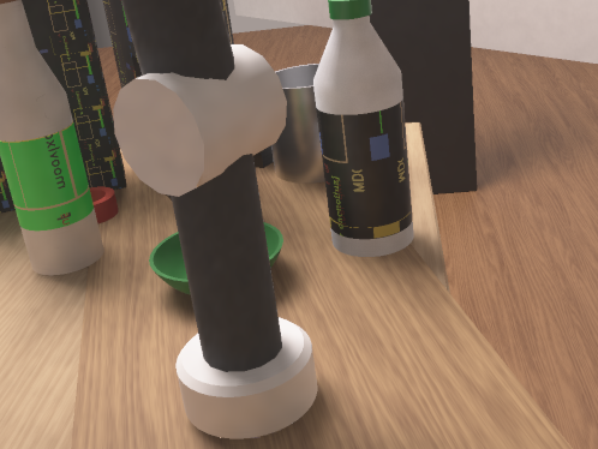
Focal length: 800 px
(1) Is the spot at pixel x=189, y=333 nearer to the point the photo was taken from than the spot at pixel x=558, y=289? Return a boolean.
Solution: True
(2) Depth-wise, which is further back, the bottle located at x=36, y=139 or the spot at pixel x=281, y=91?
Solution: bottle located at x=36, y=139
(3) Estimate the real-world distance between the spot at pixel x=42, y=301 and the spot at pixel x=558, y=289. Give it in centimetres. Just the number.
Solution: 148.4
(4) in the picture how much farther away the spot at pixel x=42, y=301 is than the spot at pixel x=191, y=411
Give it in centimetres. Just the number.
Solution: 17.0
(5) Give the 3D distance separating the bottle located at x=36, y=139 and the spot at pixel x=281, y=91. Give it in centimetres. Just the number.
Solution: 27.4
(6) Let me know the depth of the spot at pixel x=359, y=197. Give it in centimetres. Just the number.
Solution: 58.5
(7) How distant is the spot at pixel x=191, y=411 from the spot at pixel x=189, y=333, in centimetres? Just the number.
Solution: 10.4
